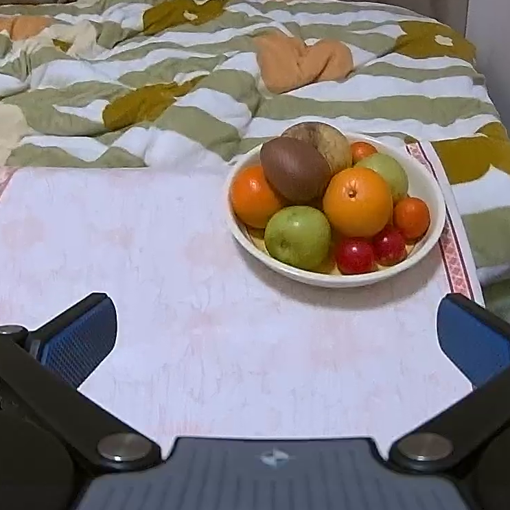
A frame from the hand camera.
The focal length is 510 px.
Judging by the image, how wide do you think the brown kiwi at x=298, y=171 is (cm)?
6.3cm
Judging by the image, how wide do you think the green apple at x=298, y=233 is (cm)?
5.3cm
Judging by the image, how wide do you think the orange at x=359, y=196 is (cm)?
5.6cm
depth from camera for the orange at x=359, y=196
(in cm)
40.4cm
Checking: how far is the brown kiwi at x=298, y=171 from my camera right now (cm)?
41.5cm
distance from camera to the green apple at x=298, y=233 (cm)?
39.9cm
